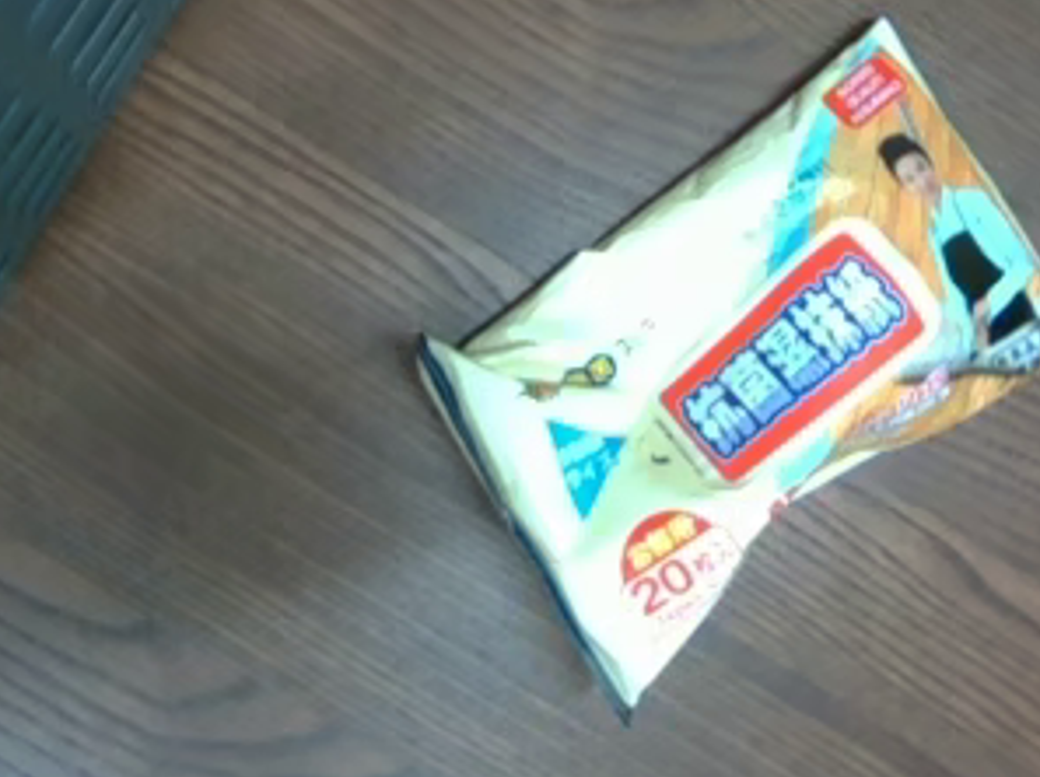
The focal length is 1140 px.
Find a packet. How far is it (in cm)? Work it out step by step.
Pixel: (814, 309)
Edge pixels: (520, 531), (996, 199)
Size in pixels = √((996 − 520)² + (531 − 199)²) = 580 px
Actual size ≈ 19.6 cm
Depth = focal length × actual size / size in pixels = 1140 × 19.6 / 580 = 38.5 cm
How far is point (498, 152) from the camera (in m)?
0.398
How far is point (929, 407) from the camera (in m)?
0.374
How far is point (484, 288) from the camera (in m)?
0.394
